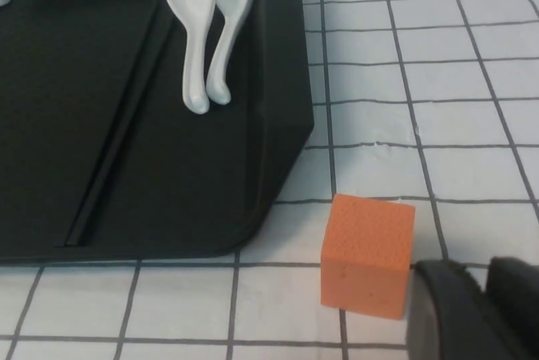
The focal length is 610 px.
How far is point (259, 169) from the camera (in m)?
0.288
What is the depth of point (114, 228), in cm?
28.7
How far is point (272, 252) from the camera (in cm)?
27.0
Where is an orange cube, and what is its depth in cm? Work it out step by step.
Position in the image: (366, 250)
Edge pixels: (357, 311), (375, 200)
Apparent size = √((375 - 357)² + (311 - 200)²) = 112 px
True size ≈ 4.5 cm
Depth = focal length · true size / apparent size = 610 · 4.5 / 112 = 24.5 cm
